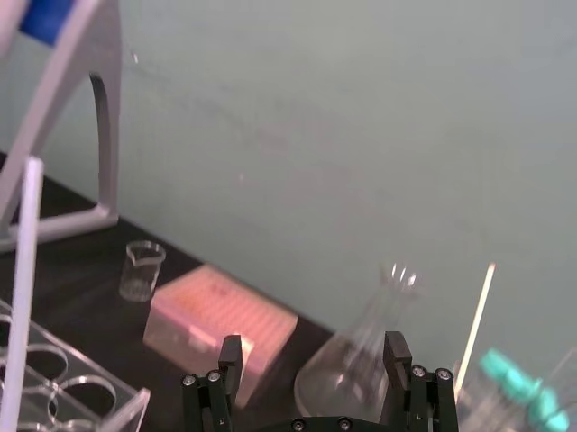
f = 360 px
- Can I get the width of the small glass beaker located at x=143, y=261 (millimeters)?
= 33
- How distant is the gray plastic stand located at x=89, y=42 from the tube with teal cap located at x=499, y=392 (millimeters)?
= 480
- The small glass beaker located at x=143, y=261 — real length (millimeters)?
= 64
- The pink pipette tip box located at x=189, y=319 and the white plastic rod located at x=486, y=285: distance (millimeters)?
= 278
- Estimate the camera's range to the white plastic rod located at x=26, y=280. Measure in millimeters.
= 164
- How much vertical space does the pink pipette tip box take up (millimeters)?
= 55
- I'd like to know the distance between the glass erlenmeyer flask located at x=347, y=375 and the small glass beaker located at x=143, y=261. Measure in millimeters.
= 224
